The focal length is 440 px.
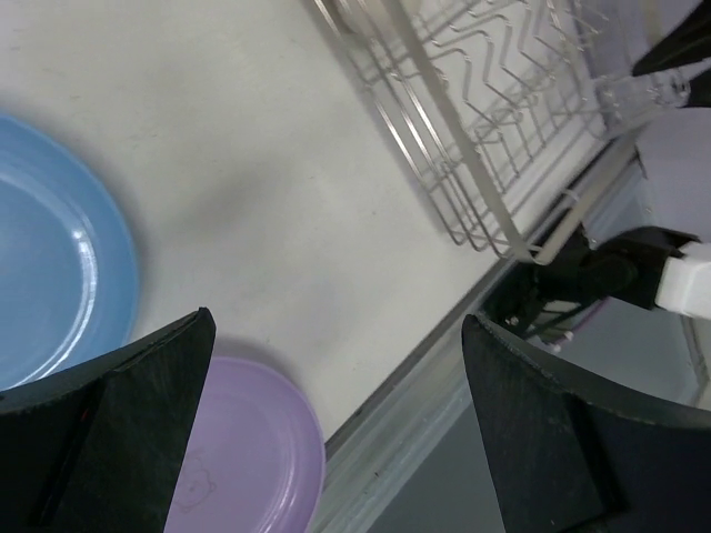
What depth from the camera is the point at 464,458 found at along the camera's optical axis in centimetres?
47.9

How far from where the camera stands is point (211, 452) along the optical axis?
0.324m

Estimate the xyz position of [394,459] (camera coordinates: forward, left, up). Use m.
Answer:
(0.424, -0.040, -0.186)

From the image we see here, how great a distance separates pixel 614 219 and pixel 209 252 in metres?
0.574

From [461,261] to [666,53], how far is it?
0.246m

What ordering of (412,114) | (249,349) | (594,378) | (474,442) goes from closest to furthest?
(594,378)
(249,349)
(412,114)
(474,442)

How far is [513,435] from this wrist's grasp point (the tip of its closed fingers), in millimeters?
68

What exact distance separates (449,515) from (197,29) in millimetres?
516

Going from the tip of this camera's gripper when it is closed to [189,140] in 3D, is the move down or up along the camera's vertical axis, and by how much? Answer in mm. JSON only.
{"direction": "up", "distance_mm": 109}

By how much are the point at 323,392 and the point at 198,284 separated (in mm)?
144

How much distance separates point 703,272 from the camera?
0.372 m

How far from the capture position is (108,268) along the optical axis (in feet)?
0.896

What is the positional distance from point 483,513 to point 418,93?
1.542ft

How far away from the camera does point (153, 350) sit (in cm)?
10.7

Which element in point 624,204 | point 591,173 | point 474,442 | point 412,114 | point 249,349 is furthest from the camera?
point 624,204

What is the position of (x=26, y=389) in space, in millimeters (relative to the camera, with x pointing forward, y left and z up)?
(83, 63, -23)

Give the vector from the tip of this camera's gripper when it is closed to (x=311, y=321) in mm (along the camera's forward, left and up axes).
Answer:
(219, 30, -26)

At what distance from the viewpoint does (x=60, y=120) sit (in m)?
0.264

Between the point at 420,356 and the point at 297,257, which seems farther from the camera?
the point at 420,356

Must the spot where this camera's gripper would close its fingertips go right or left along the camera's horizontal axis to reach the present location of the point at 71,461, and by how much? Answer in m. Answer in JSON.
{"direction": "left", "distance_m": 0.044}

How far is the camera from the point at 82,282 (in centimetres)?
27.1

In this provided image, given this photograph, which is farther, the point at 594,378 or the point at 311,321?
the point at 311,321

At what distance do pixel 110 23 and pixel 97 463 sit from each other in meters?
0.293

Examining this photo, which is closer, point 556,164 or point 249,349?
point 249,349

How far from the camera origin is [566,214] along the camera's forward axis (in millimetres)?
554

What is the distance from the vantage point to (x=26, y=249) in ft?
0.838

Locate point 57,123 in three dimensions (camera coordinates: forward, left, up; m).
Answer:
(0.263, 0.182, 0.089)
